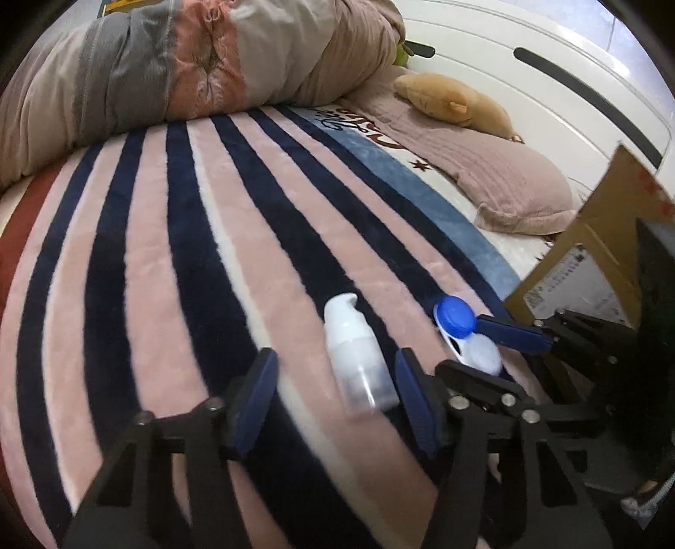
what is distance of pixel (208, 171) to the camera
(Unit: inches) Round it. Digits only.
8
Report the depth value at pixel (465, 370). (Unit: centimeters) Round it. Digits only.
12
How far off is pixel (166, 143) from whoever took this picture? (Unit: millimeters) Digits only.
239
